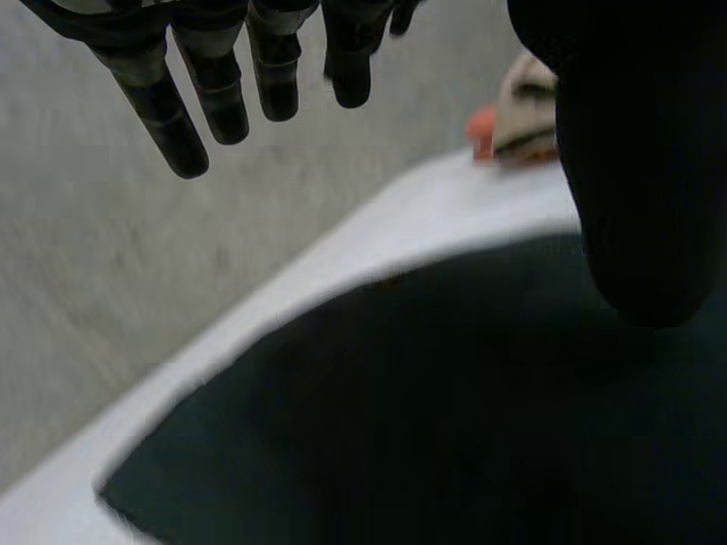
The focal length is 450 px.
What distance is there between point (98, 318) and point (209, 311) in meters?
0.14

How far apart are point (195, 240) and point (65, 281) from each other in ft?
0.55

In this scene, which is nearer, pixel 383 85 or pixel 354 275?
pixel 354 275

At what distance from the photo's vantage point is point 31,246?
51.8 cm

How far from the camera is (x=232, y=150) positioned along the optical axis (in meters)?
0.68

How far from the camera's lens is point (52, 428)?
0.53 meters

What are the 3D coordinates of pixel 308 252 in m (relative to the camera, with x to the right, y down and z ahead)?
(-0.093, -0.039, 0.743)

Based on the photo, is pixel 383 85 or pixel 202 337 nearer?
pixel 202 337

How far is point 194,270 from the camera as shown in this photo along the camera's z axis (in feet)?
2.09

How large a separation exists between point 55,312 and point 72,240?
0.296 ft

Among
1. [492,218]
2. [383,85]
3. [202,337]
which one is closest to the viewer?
[492,218]

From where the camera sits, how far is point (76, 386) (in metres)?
0.54

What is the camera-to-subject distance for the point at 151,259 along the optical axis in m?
0.60

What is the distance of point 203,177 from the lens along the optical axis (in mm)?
650

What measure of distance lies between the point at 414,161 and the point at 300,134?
0.27m

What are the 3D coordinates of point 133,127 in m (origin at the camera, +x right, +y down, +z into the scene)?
(-0.308, -0.198, 0.590)

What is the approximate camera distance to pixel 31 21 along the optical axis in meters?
0.52

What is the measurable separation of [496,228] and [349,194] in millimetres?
428

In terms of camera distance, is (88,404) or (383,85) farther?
(383,85)

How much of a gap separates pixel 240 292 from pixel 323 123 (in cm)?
33.3

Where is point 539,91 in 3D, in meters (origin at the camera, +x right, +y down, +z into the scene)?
(0.193, -0.205, 0.491)

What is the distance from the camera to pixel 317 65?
777mm

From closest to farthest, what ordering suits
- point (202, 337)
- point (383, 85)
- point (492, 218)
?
point (492, 218) → point (202, 337) → point (383, 85)
